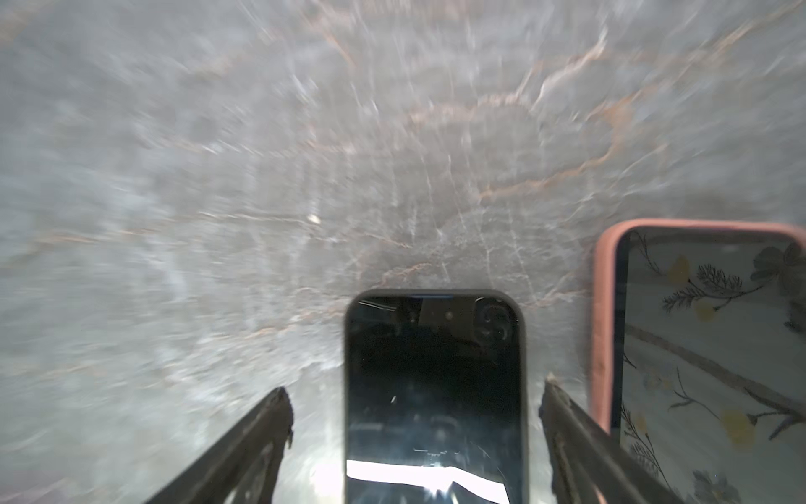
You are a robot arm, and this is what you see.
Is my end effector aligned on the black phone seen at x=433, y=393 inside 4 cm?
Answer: Yes.
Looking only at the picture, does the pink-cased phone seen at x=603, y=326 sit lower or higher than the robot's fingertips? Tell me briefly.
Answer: The pink-cased phone seen at x=603, y=326 is higher in the picture.
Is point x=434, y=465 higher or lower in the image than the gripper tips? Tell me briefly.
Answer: In the image, point x=434, y=465 appears lower than the gripper tips.
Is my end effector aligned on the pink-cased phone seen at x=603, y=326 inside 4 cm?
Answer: No.
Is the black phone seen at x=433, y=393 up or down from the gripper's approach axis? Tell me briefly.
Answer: You'd move down.
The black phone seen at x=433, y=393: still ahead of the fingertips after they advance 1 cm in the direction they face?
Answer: Yes.
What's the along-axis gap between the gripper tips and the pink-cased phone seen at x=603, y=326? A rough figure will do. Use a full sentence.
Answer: Only counting the approach direction, the pink-cased phone seen at x=603, y=326 is forward of the fingertip plane by 1 in.
